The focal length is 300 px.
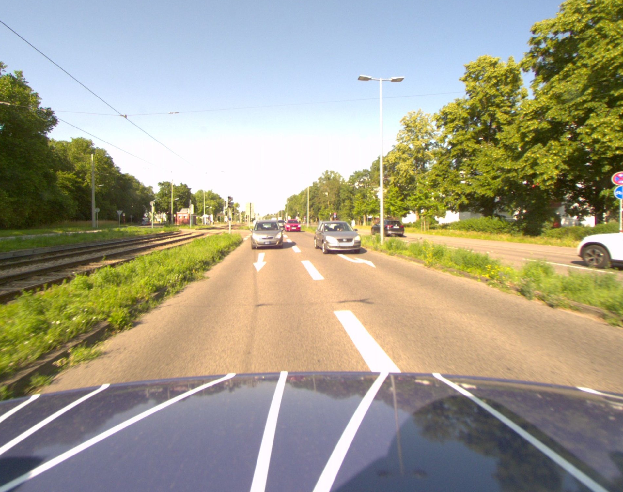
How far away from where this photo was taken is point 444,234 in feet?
92.6

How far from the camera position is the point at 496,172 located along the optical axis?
1159 inches

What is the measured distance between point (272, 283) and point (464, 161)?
1246 inches

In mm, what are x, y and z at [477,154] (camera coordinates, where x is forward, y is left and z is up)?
(31945, -16999, 9633)

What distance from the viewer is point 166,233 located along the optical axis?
96.5 ft

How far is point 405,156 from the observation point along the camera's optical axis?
42.0 m

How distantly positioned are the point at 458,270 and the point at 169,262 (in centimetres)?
850

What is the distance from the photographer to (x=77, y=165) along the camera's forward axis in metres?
64.9

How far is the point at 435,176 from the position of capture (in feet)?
112

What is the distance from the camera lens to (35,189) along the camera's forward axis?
38055 millimetres

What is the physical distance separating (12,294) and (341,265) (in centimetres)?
905

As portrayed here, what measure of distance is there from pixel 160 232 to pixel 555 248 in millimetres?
30155

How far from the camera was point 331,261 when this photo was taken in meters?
11.6

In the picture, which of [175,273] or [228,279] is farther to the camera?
[228,279]

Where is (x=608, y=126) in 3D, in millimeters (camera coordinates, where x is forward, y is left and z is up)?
(16709, -15487, 6353)

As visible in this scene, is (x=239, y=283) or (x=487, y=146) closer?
(x=239, y=283)

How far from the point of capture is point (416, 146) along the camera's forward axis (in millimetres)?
40372

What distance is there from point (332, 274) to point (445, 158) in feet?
103

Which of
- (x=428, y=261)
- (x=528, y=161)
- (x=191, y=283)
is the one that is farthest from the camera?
(x=528, y=161)

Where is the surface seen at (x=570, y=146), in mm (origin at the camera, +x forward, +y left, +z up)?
(19546, -15898, 6251)

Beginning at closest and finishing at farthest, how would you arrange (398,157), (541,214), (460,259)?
(460,259), (541,214), (398,157)

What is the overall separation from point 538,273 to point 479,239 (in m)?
17.9

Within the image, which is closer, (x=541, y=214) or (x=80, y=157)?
(x=541, y=214)
